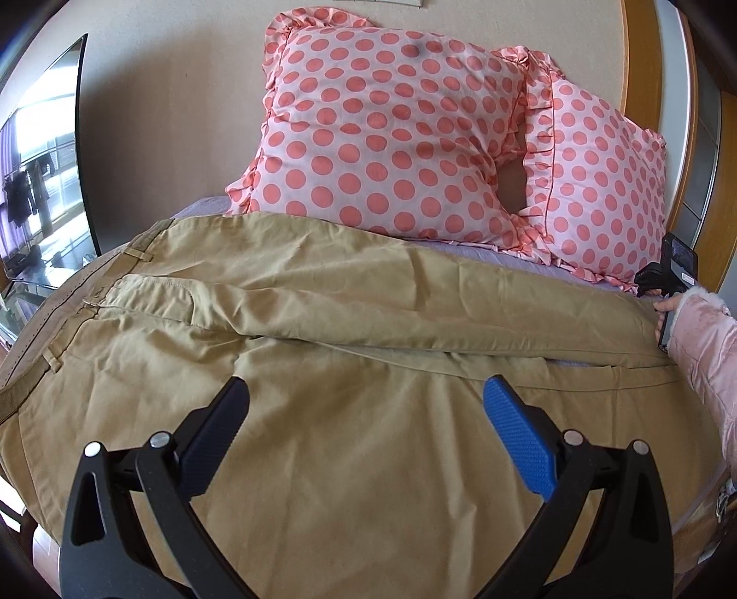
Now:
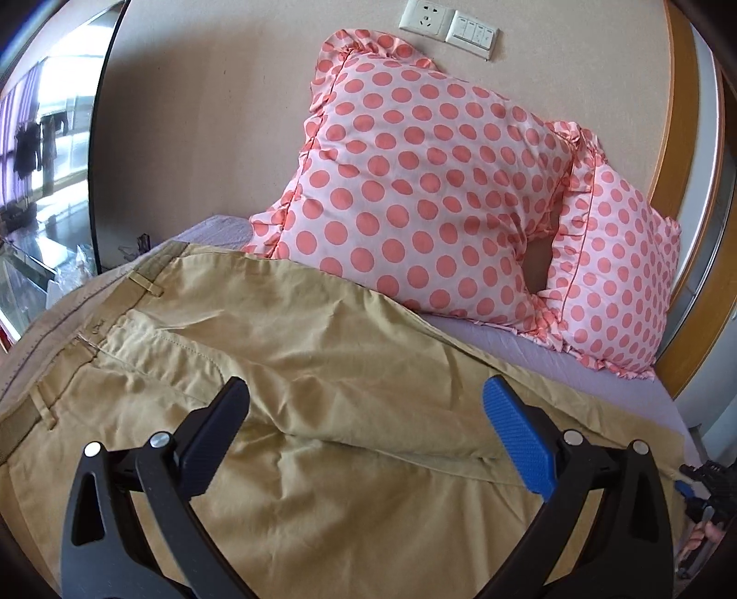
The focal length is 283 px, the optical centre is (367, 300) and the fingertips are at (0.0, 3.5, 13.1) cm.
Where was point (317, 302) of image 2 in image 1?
[286, 240]
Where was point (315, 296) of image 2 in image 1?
[283, 236]
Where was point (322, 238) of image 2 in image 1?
[284, 186]
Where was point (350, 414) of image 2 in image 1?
[298, 309]
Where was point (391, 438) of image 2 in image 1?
[338, 327]
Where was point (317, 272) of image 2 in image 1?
[284, 215]
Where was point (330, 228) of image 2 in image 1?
[290, 176]
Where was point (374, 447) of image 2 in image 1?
[322, 339]
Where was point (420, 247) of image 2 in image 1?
[375, 176]
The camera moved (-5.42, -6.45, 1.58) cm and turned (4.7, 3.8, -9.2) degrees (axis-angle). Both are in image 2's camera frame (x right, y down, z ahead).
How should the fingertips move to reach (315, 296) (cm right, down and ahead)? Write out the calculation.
In image 1: (283, 236)
Lens distortion: too large to triangulate
Depth by eye ≈ 31.3 cm
Right of the camera = (x - centre x) × depth / focal length = (315 - 367) × 31.3 / 283 = -5.8 cm
Down from the camera = (y - centre y) × depth / focal length = (296 - 300) × 31.3 / 283 = -0.4 cm
From the fingertips = (right, down, depth) - fingertips = (-5.8, -0.4, 31.3) - (0.0, 3.5, 13.1) = (-5.8, -3.9, 18.2) cm
Would the fingertips close on that exact spot? no
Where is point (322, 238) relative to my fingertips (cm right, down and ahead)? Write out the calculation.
In image 1: (284, 186)
Lens distortion: too large to triangulate
Depth by eye ≈ 32.6 cm
Right of the camera ≈ -5.3 cm
Down from the camera ≈ -7.3 cm
From the fingertips = (right, down, depth) - fingertips = (-5.3, -7.3, 32.6) - (0.0, 3.5, 13.1) = (-5.3, -10.8, 19.5) cm
Would the fingertips close on that exact spot? no
